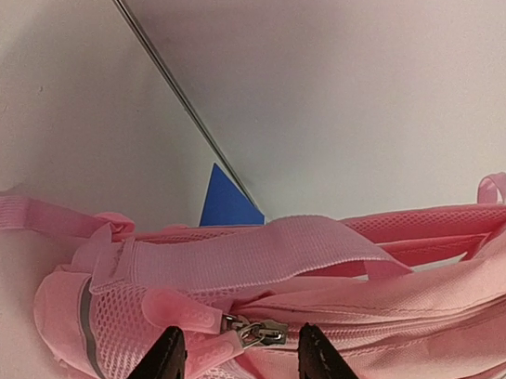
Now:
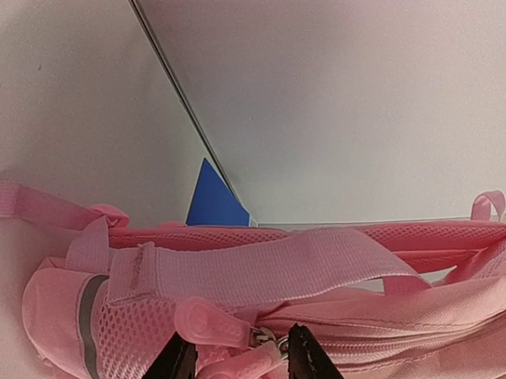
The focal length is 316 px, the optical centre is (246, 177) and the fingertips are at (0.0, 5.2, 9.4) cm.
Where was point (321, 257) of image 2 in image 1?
[289, 244]
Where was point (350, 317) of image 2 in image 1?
[322, 303]
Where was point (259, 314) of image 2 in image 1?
[235, 302]
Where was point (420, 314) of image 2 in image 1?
[395, 299]
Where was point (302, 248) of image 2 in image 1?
[271, 236]
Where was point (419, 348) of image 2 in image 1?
[403, 335]
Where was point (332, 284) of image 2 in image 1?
[298, 269]
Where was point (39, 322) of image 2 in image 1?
[49, 322]
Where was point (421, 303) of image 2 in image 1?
[396, 288]
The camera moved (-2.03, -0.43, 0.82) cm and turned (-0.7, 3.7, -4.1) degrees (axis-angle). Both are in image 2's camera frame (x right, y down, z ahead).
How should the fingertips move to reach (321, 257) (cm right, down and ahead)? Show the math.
In image 1: (289, 244)
Lens distortion: small
Corrected for the turn = (289, 244) rotated by (0.7, -3.7, 4.1) degrees = (264, 242)
Parallax in x = 264 - 321 = -57 px
Pixels from centre = 264 - 246 = 18 px
Depth = (focal length · move right - pixels from centre · move ahead) / parallax = (316 · (-2.03) - 18 · 0.82) / (-57) = (-641.48 - 14.76) / (-57) = -656.24 / (-57) = 11.5 cm
Right of the camera = (x - centre x) · depth / focal length = (321 - 246) · 11.5 / 316 = 2.7 cm
Down from the camera = (y - centre y) · depth / focal length = (257 - 177) · 11.5 / 316 = 2.9 cm
Offset = (right, down, depth) - fingertips = (2.7, 2.9, 11.5) - (0.0, 5.2, 9.4) = (2.7, -2.3, 2.1) cm
If I closed now, would that point be between the fingertips? no
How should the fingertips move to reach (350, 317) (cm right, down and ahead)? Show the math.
In image 1: (322, 303)
Lens distortion: too large to triangulate
Depth by eye ≈ 10.5 cm
Right of the camera ≈ 3.8 cm
Down from the camera ≈ 5.2 cm
Offset = (right, down, depth) - fingertips = (3.8, 5.2, 10.5) - (0.0, 5.2, 9.4) = (3.8, 0.0, 1.1) cm
If I closed now, would that point be between the fingertips? maybe
